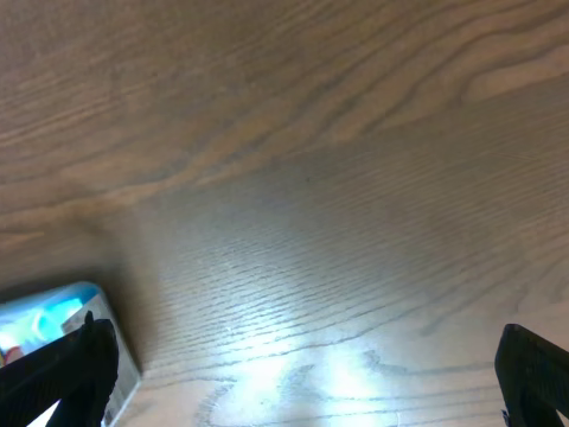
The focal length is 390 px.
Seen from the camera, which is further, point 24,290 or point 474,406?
point 24,290

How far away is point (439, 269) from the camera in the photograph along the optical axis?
309 mm

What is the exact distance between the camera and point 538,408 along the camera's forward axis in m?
0.079

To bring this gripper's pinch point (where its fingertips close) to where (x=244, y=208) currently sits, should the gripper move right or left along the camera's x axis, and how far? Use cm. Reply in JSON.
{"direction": "left", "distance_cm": 3.7}

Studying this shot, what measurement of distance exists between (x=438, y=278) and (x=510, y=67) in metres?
0.170

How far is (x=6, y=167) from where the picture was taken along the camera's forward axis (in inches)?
13.02

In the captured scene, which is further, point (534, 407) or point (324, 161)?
point (324, 161)

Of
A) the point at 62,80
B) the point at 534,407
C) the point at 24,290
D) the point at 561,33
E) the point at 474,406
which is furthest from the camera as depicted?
the point at 24,290

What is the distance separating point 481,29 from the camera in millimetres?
267

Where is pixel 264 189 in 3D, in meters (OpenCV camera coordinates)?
(-0.015, -0.019, 0.310)

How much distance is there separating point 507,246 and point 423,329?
98mm

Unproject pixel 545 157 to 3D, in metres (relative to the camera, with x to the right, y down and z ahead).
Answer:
(0.200, -0.043, 0.280)

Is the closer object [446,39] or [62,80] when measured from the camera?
[446,39]

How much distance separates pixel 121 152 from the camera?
317mm

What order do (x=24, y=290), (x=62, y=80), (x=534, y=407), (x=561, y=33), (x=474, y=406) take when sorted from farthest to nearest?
(x=24, y=290) > (x=474, y=406) > (x=62, y=80) > (x=561, y=33) > (x=534, y=407)

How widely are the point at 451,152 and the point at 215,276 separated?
0.711 feet

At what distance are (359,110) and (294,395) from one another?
0.838 ft

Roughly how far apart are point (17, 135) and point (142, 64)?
0.123 m

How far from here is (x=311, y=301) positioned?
0.328 meters

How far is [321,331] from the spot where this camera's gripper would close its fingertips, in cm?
24.9

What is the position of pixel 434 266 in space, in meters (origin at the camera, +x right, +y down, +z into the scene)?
(0.123, 0.043, 0.309)

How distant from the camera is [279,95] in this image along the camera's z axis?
0.961ft

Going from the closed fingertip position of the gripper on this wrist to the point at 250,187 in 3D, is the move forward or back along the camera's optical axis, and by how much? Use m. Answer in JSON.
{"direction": "forward", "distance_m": 0.217}

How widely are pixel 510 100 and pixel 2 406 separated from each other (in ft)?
1.053

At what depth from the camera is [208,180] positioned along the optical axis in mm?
314

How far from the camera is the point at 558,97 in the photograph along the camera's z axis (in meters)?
0.270

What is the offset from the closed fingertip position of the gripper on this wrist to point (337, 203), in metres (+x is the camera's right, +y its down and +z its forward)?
(0.037, -0.042, 0.211)
